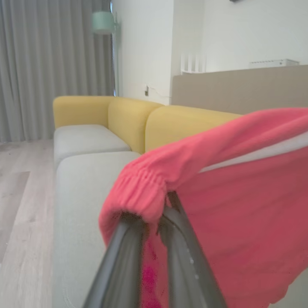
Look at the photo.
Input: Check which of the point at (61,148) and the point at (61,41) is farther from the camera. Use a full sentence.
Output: Of the point at (61,148) and the point at (61,41), the one with the larger depth is the point at (61,41).
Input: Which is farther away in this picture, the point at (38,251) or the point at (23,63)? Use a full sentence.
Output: For the point at (38,251) versus the point at (23,63), the deeper object is the point at (23,63).
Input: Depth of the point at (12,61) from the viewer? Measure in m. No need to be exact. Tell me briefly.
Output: The camera depth at the point at (12,61) is 2.8 metres.
